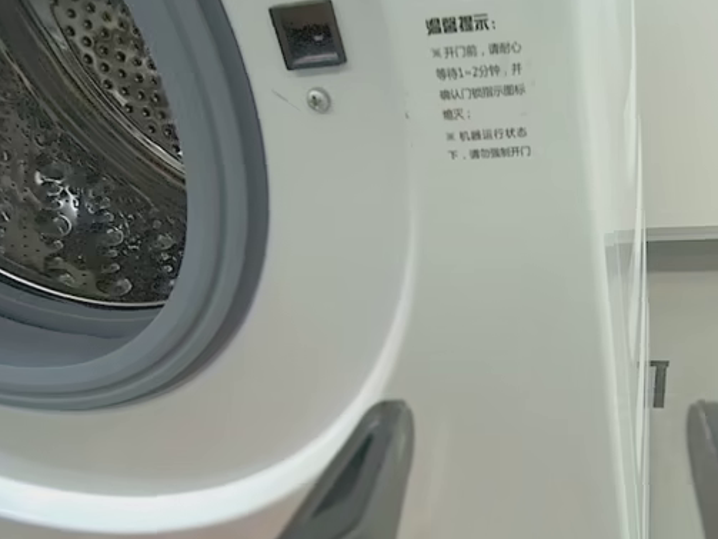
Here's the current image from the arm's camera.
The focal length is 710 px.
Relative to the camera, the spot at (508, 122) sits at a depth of 21 centimetres.
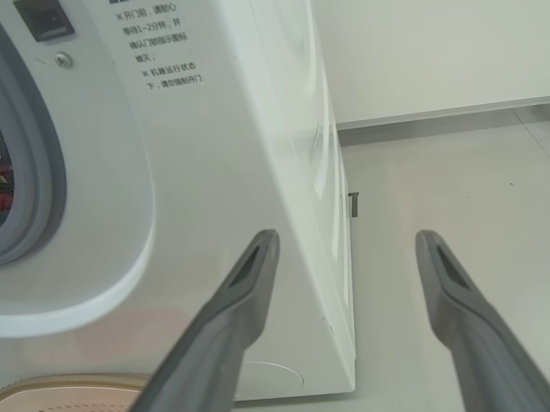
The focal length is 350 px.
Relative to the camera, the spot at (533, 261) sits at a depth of 47 centimetres.
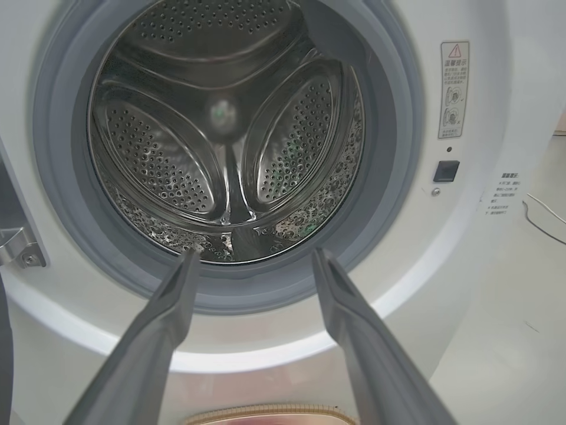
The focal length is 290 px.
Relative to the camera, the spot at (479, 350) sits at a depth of 63 centimetres.
